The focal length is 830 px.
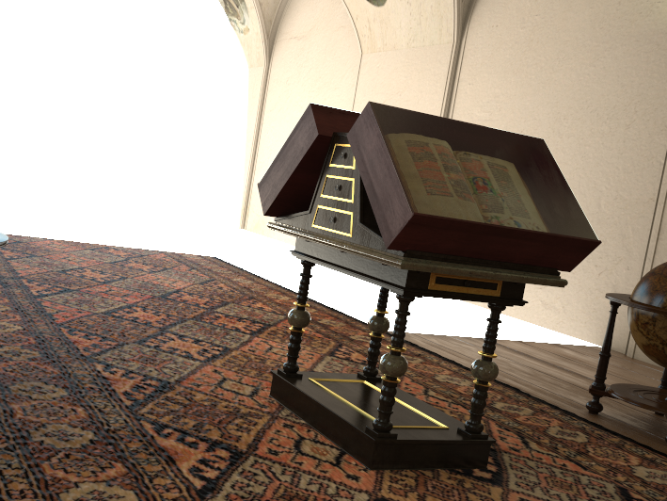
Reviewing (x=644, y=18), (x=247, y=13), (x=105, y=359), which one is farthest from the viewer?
(x=247, y=13)

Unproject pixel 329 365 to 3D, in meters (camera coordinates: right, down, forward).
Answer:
(-0.03, 0.95, 6.89)

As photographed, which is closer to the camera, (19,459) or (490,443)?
(19,459)

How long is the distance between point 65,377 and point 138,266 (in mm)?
5849

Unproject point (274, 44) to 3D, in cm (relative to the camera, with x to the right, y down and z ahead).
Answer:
(-149, -516, 2098)

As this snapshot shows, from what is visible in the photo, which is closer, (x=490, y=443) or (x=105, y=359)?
(x=490, y=443)

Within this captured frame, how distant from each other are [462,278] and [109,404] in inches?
85.2

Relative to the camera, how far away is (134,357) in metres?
6.05

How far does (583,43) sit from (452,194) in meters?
8.47

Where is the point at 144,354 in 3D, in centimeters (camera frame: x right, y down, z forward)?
(-142, 78, 619)

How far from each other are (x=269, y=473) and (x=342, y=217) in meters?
1.51

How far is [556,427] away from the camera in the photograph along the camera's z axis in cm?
617

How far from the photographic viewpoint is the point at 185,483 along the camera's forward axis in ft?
12.6

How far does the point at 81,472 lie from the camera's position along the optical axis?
374cm

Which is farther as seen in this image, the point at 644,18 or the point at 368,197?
the point at 644,18

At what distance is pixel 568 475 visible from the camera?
5.06 meters

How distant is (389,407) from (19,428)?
6.38 ft

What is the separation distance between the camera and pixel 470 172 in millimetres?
4513

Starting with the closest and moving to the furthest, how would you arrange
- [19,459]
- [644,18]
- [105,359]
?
1. [19,459]
2. [105,359]
3. [644,18]

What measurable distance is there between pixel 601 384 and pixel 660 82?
206 inches

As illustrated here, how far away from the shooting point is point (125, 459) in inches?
158

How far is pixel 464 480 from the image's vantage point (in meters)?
4.60

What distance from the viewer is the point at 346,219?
4769 mm
